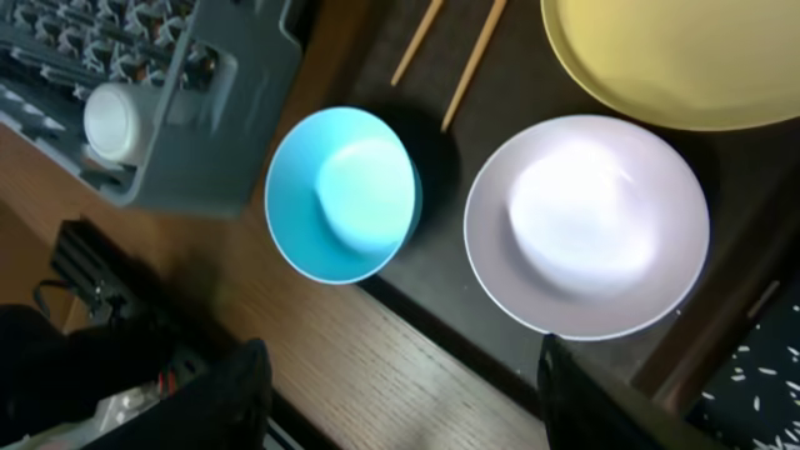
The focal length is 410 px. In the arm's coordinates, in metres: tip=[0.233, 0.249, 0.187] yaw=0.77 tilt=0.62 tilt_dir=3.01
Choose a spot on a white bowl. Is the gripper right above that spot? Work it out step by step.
White bowl: at (588, 231)
Spot straight below the gripper: (505, 293)
Gap right in the image ~ 0.045 m
Gap up in the image ~ 0.037 m
Image right, in the arm's axes = (cos(yaw), sin(yaw)) = (cos(0.77), sin(0.77)) = (0.718, 0.696)
Image up, in the arm's axes = (-sin(yaw), cos(yaw)) = (-0.696, 0.718)
Move = gap right * image right + gap up * image up = 0.045 * (0.718, 0.696) + 0.037 * (-0.696, 0.718) = (0.007, 0.058) m
Goal = tip + move = (0.233, 0.249) + (0.007, 0.058) = (0.240, 0.307) m
Length of the move = sqrt(0.007**2 + 0.058**2) = 0.058 m
Lined up (within 0.02 m)? 0.058 >= 0.02, so no
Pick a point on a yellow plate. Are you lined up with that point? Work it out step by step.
Yellow plate: at (688, 63)
Spot straight below the gripper: (505, 293)
Gap right in the image ~ 0.099 m
Gap up in the image ~ 0.135 m
Image right, in the arm's axes = (cos(yaw), sin(yaw)) = (cos(0.77), sin(0.77)) = (0.718, 0.696)
Image up, in the arm's axes = (-sin(yaw), cos(yaw)) = (-0.696, 0.718)
Move = gap right * image right + gap up * image up = 0.099 * (0.718, 0.696) + 0.135 * (-0.696, 0.718) = (-0.023, 0.166) m
Goal = tip + move = (0.233, 0.249) + (-0.023, 0.166) = (0.210, 0.415) m
Length of the move = sqrt((-0.023)**2 + 0.166**2) = 0.168 m
Lined up (within 0.02 m)? 0.168 >= 0.02, so no
